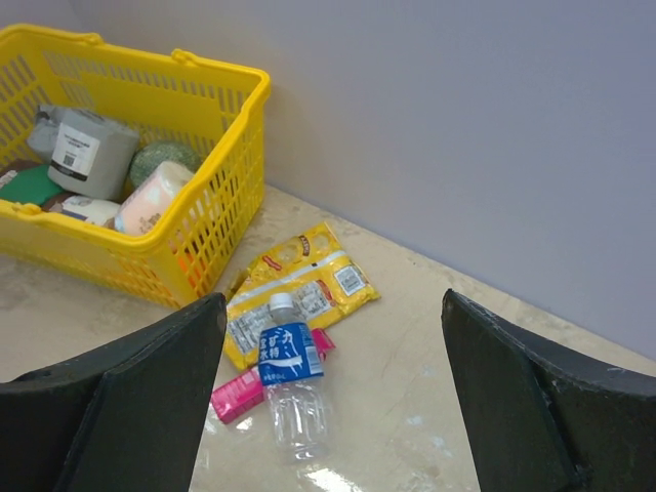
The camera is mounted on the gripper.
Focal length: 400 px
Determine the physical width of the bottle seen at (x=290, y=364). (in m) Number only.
0.075

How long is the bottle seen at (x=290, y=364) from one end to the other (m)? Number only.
0.211

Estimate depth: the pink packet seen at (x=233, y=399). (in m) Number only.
0.509

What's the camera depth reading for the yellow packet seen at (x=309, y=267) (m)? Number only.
0.631

